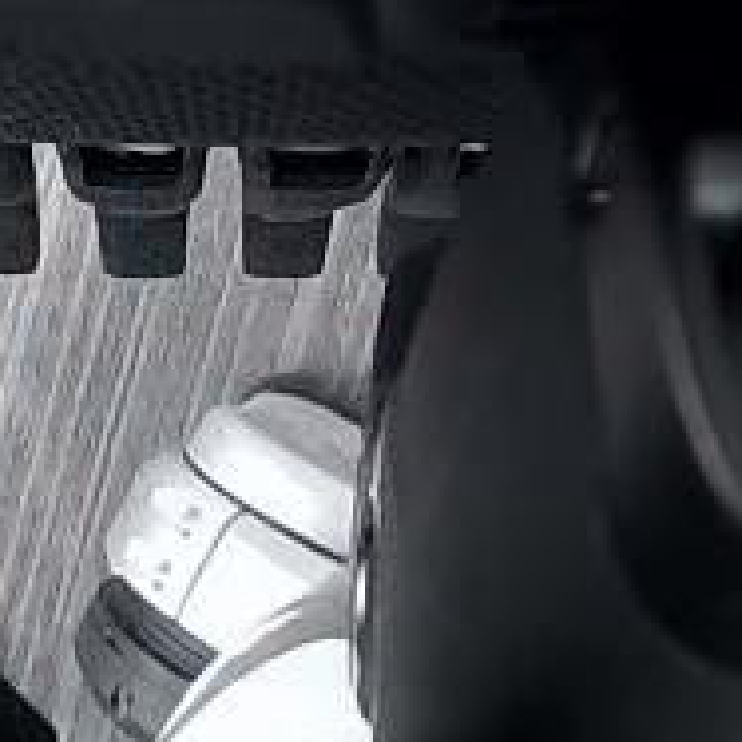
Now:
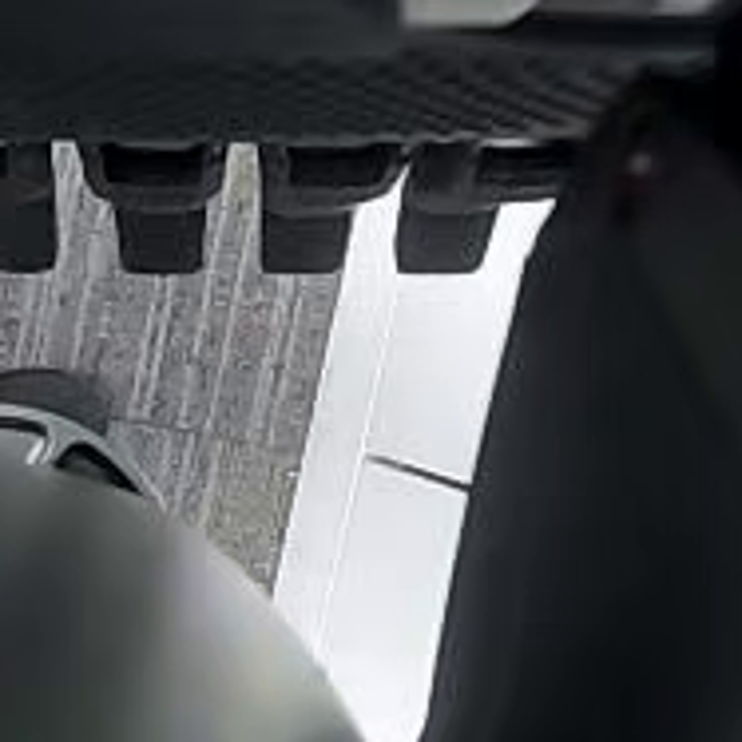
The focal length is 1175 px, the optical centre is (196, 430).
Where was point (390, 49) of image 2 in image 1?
on the gripper
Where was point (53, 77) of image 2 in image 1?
on the gripper
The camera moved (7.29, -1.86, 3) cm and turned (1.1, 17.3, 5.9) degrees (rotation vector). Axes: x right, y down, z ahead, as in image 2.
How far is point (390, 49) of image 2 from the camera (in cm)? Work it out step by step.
Same point in image 1: it moves with the camera, so can't triangulate
Depth ≈ 6.4 cm
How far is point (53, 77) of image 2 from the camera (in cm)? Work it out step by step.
Same point in image 1: it moves with the camera, so can't triangulate
Depth ≈ 7.3 cm
